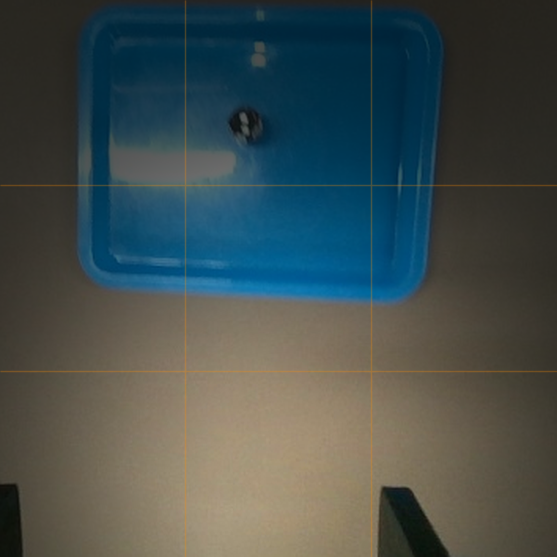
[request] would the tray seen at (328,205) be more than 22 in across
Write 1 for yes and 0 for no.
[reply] 0
